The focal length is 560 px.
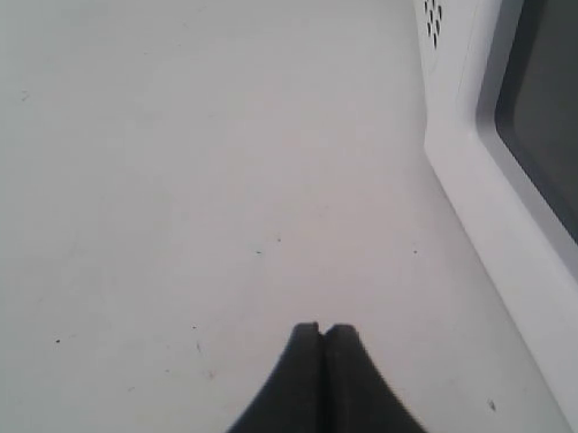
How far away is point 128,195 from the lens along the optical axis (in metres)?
0.360

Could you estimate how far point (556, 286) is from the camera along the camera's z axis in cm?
23.0

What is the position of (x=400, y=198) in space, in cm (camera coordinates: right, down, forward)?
(7.1, -1.1, 36.0)

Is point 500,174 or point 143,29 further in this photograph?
point 143,29

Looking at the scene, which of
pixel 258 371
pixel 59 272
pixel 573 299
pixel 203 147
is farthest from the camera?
pixel 203 147

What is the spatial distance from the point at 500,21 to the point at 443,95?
6.0 cm

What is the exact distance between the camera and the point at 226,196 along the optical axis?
36.0 cm

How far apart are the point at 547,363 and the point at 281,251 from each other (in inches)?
5.81

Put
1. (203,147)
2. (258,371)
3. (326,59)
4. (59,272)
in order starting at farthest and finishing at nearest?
(326,59)
(203,147)
(59,272)
(258,371)

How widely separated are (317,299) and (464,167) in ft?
0.363

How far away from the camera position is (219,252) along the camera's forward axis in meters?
0.322

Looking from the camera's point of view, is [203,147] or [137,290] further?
[203,147]

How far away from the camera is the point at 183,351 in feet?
0.886

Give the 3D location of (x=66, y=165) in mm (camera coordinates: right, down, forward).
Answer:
(-146, -34, 382)

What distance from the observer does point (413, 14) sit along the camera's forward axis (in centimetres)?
58.5

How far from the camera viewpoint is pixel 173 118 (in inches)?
16.87

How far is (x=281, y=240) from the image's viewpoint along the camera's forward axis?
330 millimetres

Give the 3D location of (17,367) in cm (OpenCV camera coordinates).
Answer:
(-12.1, 6.8, 26.4)

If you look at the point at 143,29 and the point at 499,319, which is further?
the point at 143,29

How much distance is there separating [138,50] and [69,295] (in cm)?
28.5

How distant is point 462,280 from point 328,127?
0.168m

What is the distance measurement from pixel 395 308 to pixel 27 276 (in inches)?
7.60

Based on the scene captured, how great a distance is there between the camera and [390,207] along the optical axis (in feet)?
1.157
